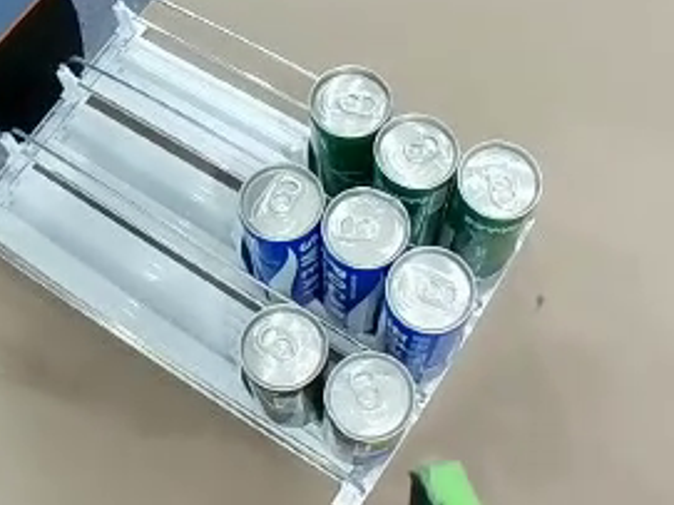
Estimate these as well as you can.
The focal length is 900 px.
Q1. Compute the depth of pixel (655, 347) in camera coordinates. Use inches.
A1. I'd estimate 25.4 in.

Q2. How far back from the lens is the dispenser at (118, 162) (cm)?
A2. It's about 68.7 cm away.

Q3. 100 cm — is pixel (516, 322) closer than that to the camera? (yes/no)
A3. yes

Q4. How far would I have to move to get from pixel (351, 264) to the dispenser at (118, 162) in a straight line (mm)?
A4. Somewhere around 261 mm.

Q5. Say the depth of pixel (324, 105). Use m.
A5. Pixel (324, 105) sits about 0.554 m away.

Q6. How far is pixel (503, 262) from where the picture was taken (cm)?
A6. That's 60.9 cm.

